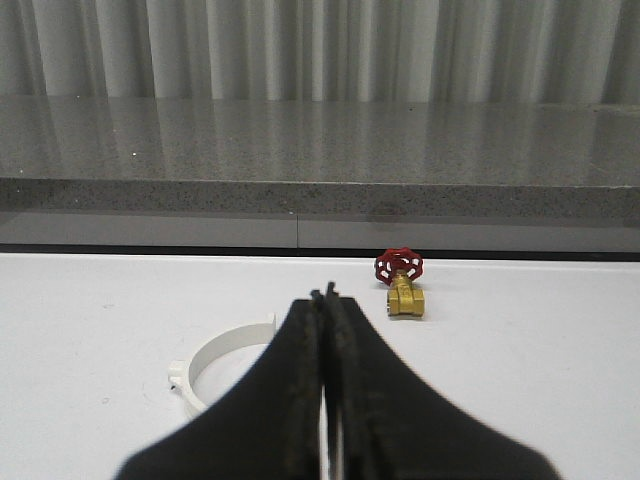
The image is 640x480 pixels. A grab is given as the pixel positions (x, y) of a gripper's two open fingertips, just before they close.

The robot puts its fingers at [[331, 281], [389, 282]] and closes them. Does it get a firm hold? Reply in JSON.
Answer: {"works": false, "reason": "misses"}

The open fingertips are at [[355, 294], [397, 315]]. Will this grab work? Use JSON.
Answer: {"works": false, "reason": "slips"}

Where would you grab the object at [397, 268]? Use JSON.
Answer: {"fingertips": [[358, 272], [437, 281]]}

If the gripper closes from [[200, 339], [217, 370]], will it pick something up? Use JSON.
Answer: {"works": true}

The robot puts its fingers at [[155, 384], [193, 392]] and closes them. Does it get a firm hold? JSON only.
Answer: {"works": false, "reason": "finger_hits_object"}

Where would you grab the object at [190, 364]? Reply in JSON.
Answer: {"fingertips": [[190, 341], [248, 353]]}

